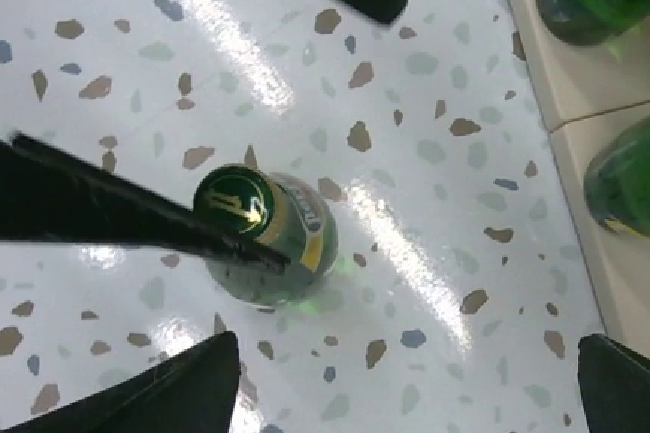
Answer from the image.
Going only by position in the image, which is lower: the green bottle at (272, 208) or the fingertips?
The fingertips are lower in the image.

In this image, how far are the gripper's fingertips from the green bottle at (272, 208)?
About 6.9 centimetres from the green bottle at (272, 208).

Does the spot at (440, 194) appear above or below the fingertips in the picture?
In the picture, the spot at (440, 194) is above the fingertips.

